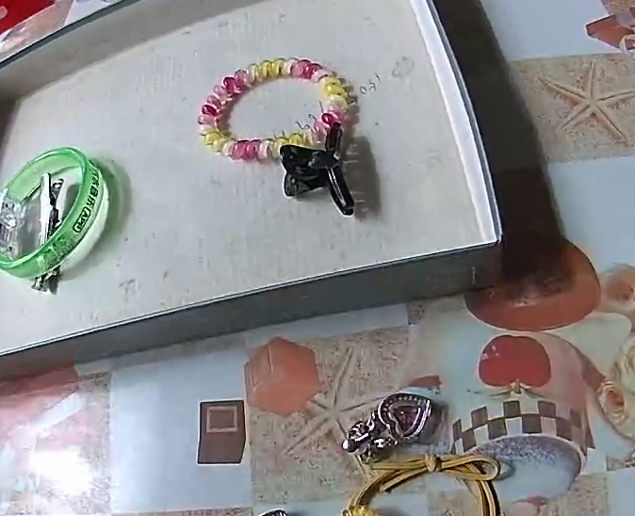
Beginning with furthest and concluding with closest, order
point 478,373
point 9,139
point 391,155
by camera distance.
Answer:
point 9,139 → point 391,155 → point 478,373

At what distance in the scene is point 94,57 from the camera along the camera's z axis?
0.340 meters

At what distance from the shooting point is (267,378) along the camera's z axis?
0.223 metres

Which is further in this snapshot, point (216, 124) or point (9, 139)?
point (9, 139)

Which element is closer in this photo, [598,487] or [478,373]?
[598,487]

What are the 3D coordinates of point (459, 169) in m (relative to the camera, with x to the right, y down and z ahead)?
(0.059, -0.039, 0.238)

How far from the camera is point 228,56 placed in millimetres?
304

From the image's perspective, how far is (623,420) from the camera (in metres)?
0.181

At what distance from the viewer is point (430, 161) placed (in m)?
0.242

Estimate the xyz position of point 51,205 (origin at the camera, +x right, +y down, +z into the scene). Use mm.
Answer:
(-140, -33, 287)

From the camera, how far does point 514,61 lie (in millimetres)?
260

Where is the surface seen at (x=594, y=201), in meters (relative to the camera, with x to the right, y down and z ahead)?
(0.113, -0.028, 0.219)

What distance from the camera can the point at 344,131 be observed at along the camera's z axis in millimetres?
259

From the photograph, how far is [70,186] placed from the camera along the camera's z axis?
0.295 metres

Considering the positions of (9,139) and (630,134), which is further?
(9,139)

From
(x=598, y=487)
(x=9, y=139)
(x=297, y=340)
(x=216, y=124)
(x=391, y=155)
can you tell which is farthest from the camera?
(x=9, y=139)

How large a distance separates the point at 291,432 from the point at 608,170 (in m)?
0.171

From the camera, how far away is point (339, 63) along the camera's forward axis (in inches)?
11.01

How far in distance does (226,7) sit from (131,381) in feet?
0.731

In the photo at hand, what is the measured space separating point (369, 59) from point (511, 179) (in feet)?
0.309

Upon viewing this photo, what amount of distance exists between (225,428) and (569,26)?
25.5cm

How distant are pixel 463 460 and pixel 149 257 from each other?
16.3 cm

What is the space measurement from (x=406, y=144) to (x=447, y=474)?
0.452ft
